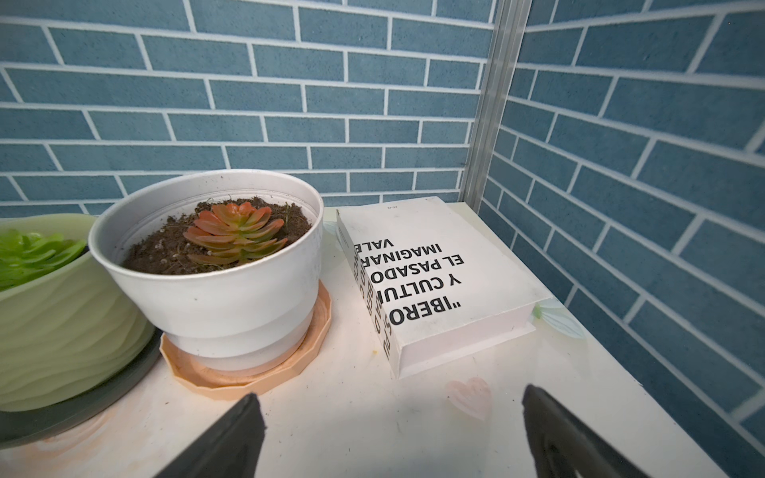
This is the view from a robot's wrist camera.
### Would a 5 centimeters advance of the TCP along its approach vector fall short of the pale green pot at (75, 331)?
Yes.

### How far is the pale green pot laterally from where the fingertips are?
20.8 centimeters to the left, roughly.

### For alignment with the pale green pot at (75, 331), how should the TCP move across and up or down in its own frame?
Go 20.8 centimeters to the left and 3.8 centimeters down.

